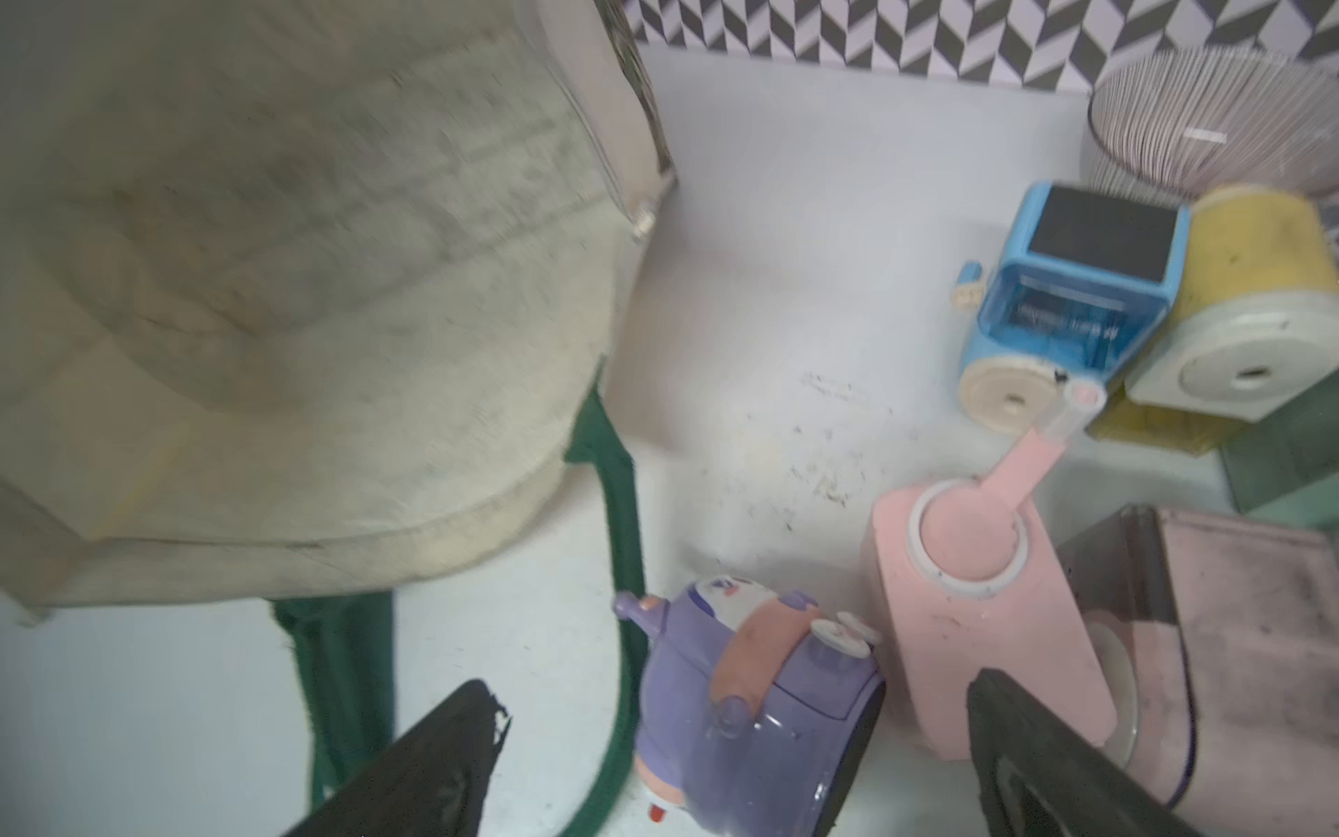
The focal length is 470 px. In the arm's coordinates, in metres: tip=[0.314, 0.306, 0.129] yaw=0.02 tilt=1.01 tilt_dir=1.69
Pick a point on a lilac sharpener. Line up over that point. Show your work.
Lilac sharpener: at (754, 695)
Going straight down, the gripper lands at: (721, 703)
Gap right in the image: about 0.009 m
Gap up in the image: about 0.002 m
Image right, in the arm's axes = (cos(yaw), sin(yaw)) = (cos(0.02), sin(0.02)) = (1.000, 0.020)
Image up, in the arm's axes = (-sin(yaw), cos(yaw)) = (-0.020, 1.000)
Move = gap right * image right + gap up * image up = 0.009 * (1.000, 0.020) + 0.002 * (-0.020, 1.000) = (0.009, 0.002) m
Target = tip + move = (0.314, 0.306) + (0.009, 0.002) = (0.323, 0.308) m
Length of the move = sqrt(0.009^2 + 0.002^2) = 0.009 m
Lined up to begin with (within 0.02 m)? 0.009 < 0.02, so yes
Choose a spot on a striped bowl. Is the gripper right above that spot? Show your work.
Striped bowl: at (1202, 123)
Going straight down, the gripper lands at: (721, 703)
Gap right in the image: about 0.272 m
Gap up in the image: about 0.265 m
Image right, in the arm's axes = (cos(yaw), sin(yaw)) = (cos(0.02), sin(0.02)) = (1.000, 0.020)
Image up, in the arm's axes = (-sin(yaw), cos(yaw)) = (-0.020, 1.000)
Move = gap right * image right + gap up * image up = 0.272 * (1.000, 0.020) + 0.265 * (-0.020, 1.000) = (0.267, 0.270) m
Target = tip + move = (0.314, 0.306) + (0.267, 0.270) = (0.581, 0.576) m
Length of the move = sqrt(0.267^2 + 0.270^2) = 0.380 m
Lined up (within 0.02 m)? 0.380 >= 0.02, so no
